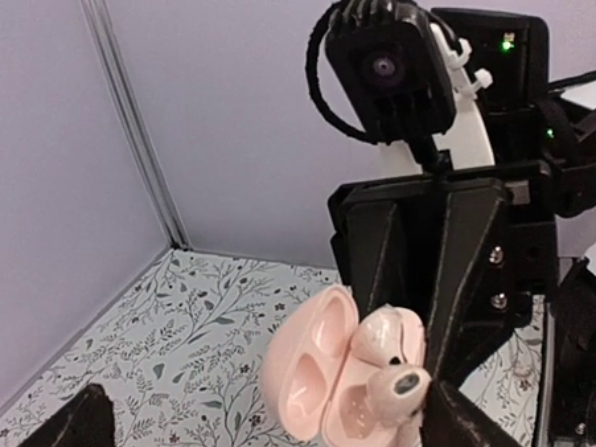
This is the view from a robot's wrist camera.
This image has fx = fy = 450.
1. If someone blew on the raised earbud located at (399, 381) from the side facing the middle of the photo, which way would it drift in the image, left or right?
right
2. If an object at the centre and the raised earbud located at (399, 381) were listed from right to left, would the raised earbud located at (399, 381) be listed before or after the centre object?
before
